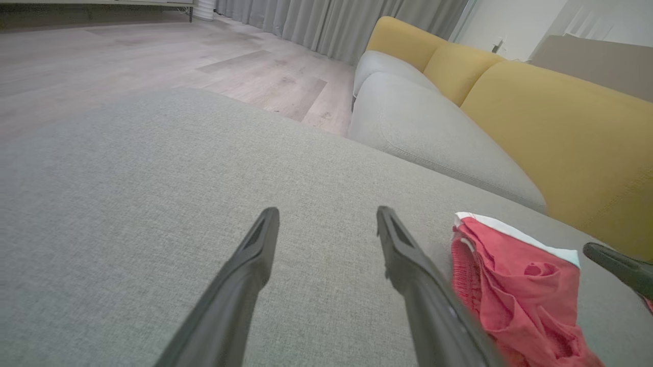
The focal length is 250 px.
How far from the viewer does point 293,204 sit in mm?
267

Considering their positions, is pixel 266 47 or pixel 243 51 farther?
pixel 266 47

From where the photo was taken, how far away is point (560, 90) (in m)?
0.860

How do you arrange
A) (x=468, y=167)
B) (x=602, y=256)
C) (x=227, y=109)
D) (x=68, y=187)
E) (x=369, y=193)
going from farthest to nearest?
(x=468, y=167), (x=227, y=109), (x=369, y=193), (x=68, y=187), (x=602, y=256)

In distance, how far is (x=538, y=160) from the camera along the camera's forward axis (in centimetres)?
83.2

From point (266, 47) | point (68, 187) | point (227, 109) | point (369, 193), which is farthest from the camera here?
point (266, 47)

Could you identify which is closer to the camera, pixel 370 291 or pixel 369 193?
pixel 370 291

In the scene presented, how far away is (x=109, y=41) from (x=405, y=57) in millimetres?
2440

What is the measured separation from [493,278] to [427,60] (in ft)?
9.227

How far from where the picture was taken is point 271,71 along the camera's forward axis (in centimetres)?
197.6

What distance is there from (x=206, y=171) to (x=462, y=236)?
0.891 ft

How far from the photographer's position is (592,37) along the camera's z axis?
1350mm

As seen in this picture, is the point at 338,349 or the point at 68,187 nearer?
the point at 338,349

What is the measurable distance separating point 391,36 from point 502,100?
1.773m

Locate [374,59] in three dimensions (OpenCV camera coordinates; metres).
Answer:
(0.377, -1.059, 1.944)

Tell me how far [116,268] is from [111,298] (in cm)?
2.2

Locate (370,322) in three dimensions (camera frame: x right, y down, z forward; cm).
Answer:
(3.5, 10.3, 19.7)

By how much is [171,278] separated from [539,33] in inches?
87.98

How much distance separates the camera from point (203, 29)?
7.733 feet

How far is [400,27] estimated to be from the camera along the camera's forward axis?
2430 mm

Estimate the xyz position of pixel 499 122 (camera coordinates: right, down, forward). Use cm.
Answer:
(79.3, -33.0, 111.7)

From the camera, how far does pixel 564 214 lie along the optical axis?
2.261 feet

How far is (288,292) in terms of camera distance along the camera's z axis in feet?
0.641
